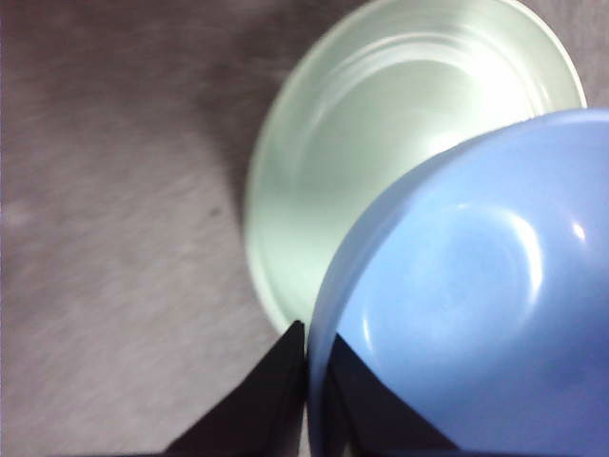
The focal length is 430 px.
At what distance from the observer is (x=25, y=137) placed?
169 mm

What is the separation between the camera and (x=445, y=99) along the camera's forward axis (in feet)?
0.731

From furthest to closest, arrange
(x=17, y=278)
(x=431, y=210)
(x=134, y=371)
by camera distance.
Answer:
(x=134, y=371), (x=17, y=278), (x=431, y=210)

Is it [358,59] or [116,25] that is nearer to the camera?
[116,25]

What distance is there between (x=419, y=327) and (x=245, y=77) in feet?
0.424

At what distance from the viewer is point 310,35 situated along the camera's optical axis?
197mm

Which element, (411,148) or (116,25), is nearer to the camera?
(116,25)

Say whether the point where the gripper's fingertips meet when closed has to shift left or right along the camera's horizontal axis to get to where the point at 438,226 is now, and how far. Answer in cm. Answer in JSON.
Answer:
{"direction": "right", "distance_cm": 4.5}

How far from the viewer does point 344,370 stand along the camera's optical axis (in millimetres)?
91

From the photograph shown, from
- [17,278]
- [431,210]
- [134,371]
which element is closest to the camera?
[431,210]

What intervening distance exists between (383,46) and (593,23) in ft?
0.485

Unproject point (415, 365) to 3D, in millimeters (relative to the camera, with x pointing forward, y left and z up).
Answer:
(166, -40, -52)

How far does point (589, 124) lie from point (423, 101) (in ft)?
0.397

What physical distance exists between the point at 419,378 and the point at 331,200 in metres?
0.092

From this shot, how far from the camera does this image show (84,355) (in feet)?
0.644

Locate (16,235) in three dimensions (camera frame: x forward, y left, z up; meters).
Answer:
(0.176, 0.119, -0.003)

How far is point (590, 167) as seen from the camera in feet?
0.440

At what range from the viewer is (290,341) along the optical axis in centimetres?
10.6

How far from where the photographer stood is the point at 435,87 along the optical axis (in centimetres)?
21.9

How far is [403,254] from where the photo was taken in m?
0.155

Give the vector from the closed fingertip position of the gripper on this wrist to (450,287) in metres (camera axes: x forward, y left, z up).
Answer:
(0.043, -0.052, 0.007)

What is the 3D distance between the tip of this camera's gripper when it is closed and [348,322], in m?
0.028

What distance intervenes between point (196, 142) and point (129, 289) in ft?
0.240

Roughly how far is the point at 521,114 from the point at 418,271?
0.440 feet

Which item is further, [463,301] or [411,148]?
[411,148]

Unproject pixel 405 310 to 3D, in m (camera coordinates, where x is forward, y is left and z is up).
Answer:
(0.162, -0.035, -0.031)

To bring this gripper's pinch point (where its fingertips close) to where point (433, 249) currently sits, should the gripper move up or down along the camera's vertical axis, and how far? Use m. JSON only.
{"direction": "up", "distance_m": 0.022}
